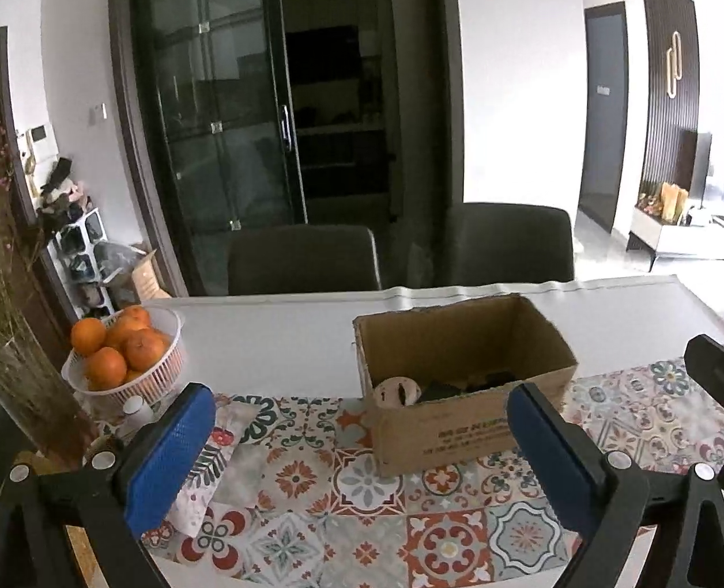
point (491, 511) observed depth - 35 centimeters
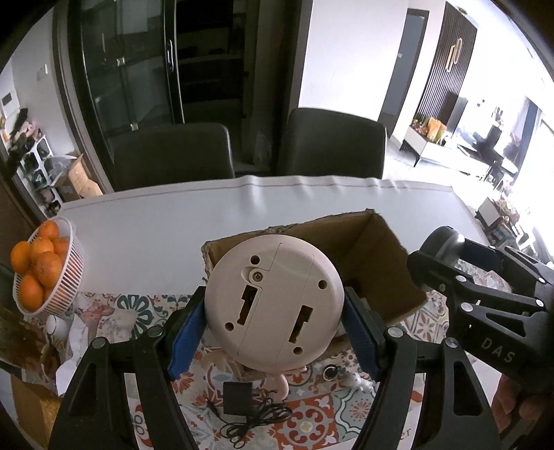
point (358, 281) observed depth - 35 centimeters
